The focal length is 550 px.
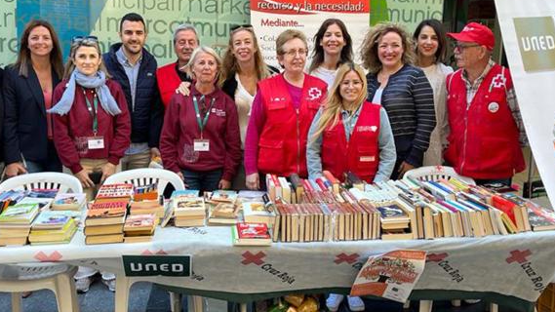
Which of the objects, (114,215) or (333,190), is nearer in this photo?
(114,215)

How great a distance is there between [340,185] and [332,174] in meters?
0.33

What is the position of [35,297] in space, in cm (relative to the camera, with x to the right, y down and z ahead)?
(-149, 87, 343)

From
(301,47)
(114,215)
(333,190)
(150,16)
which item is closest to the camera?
(114,215)

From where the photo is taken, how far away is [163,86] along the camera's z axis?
3868 millimetres

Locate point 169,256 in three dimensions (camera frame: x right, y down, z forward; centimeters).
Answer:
(-46, 43, 235)

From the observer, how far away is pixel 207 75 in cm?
340

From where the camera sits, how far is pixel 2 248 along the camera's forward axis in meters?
2.30

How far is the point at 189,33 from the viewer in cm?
394

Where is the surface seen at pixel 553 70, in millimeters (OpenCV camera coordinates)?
(1457, -450, 2892)

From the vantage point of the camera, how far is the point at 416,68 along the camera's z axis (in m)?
3.52

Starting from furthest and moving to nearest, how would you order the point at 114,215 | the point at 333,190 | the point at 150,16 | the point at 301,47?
the point at 150,16 → the point at 301,47 → the point at 333,190 → the point at 114,215

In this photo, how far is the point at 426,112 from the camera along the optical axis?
347cm

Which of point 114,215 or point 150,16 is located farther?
point 150,16

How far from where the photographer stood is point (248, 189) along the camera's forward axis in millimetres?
3586

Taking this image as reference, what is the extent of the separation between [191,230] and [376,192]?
94cm

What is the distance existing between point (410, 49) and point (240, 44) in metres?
1.11

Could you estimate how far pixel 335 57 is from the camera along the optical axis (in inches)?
149

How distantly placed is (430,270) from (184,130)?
1.72 meters

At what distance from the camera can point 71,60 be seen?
11.4 feet

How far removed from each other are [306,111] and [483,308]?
1.62 m

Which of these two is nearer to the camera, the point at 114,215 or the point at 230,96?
the point at 114,215

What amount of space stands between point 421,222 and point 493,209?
0.35m
